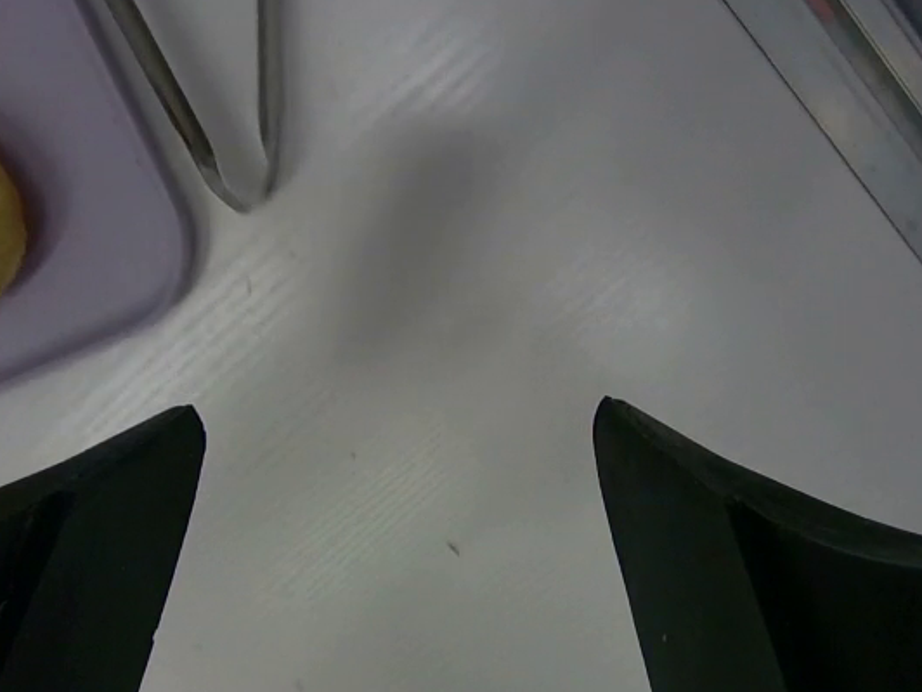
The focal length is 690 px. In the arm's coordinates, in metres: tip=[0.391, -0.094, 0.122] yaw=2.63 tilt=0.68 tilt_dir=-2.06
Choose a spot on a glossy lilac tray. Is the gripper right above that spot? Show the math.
Glossy lilac tray: at (7, 56)
Where the gripper would land: (412, 330)
Gap right in the image ≈ -0.129 m
Gap up in the image ≈ 0.094 m
Image right, in the arm's axes = (cos(yaw), sin(yaw)) = (cos(2.63), sin(2.63)) = (-0.872, 0.490)
Image up, in the arm's axes = (-sin(yaw), cos(yaw)) = (-0.490, -0.872)
Move = gap right × image right + gap up × image up = -0.129 × (-0.872, 0.490) + 0.094 × (-0.490, -0.872) = (0.066, -0.145) m
New position = tip + move = (0.391, -0.094) + (0.066, -0.145) = (0.457, -0.239) m
Length of the move = √(0.066² + (-0.145)²) = 0.159 m
Lined up (within 0.02 m)? 0.159 ≥ 0.02, so no
